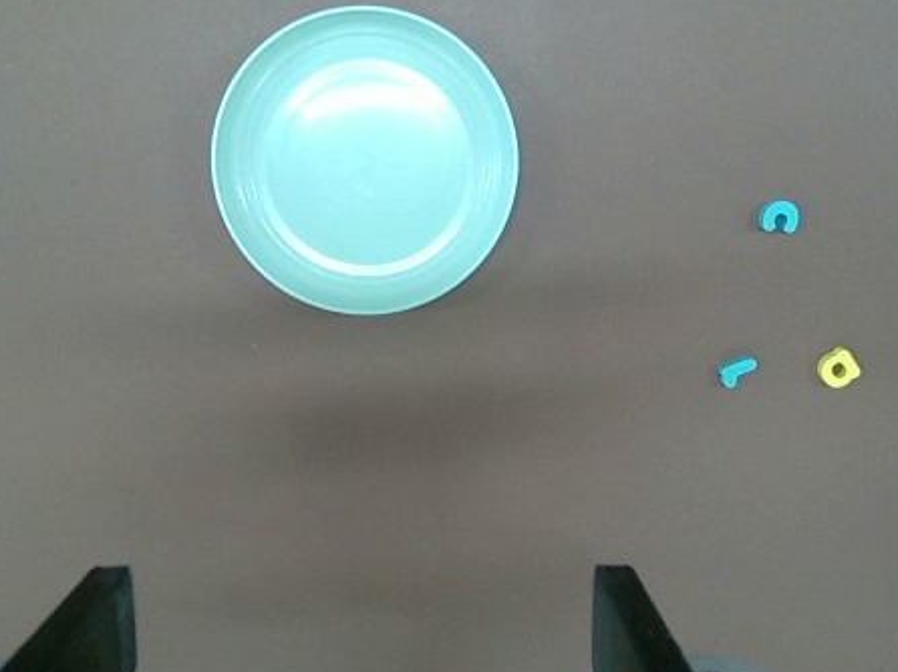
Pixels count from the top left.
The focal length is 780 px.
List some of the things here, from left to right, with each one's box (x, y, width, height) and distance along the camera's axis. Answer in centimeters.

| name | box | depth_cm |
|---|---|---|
| turquoise plate | [211, 6, 306, 308] | 52.2 |
| blue plastic letter | [719, 356, 40, 32] | 55.3 |
| blue plastic letter | [759, 199, 42, 34] | 53.4 |
| yellow plastic letter | [817, 348, 45, 40] | 55.5 |

